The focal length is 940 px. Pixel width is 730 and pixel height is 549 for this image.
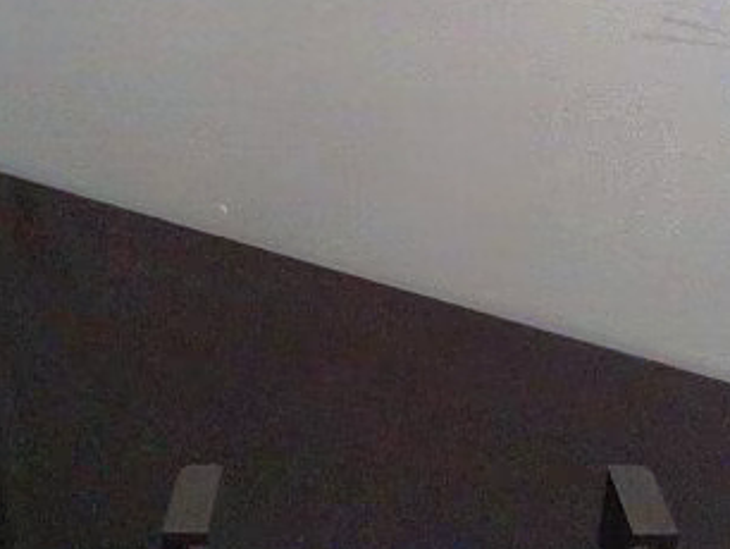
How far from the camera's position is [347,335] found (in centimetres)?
40.5

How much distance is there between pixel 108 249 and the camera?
1.450 feet

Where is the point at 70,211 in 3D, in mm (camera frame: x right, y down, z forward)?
(-147, -32, 467)

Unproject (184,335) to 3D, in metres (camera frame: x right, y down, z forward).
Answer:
(-0.075, 0.025, 0.396)

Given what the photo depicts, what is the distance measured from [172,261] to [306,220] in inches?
2.62

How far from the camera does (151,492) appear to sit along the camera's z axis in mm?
329

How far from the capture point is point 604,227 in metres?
0.40

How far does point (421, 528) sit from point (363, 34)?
20.4 cm

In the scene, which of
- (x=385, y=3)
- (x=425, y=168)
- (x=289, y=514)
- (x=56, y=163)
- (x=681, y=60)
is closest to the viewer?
(x=289, y=514)

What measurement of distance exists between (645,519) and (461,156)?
0.27 meters

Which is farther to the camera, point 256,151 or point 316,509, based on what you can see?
point 256,151

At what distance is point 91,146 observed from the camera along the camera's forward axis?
1.584ft

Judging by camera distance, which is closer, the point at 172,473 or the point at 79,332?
the point at 172,473

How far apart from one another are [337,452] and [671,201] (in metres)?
0.17

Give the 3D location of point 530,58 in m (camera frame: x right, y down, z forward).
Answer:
(0.068, -0.089, 0.378)

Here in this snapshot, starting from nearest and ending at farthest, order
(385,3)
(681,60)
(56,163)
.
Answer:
(681,60), (385,3), (56,163)

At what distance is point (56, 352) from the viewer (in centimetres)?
38.1

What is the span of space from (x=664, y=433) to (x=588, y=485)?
4.6 cm

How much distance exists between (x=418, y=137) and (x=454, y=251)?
5.8 centimetres

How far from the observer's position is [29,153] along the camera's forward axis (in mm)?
499

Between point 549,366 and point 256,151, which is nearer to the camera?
point 549,366

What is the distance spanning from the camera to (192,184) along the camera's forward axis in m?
0.47

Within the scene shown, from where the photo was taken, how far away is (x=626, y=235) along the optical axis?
40.1 centimetres
